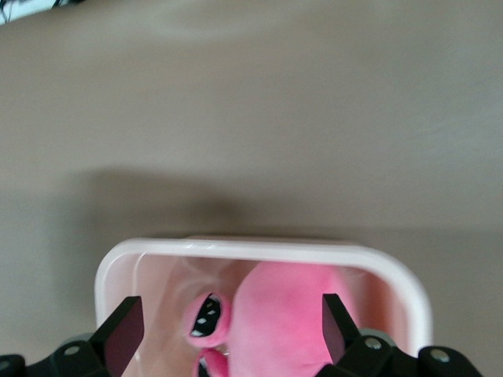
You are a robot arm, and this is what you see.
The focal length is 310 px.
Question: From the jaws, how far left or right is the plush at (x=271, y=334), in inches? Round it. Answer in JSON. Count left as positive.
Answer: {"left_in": -1}

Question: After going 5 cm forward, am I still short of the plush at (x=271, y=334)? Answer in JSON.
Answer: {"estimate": true}

